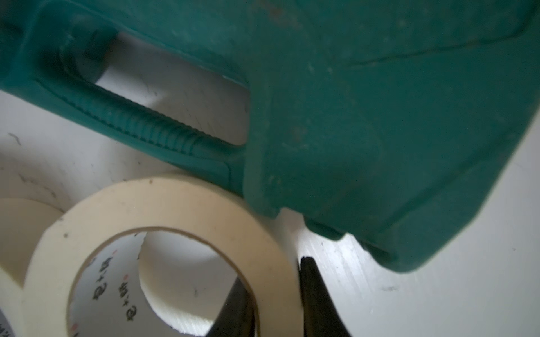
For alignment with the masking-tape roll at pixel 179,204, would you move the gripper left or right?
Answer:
left
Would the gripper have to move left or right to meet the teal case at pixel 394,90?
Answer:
right
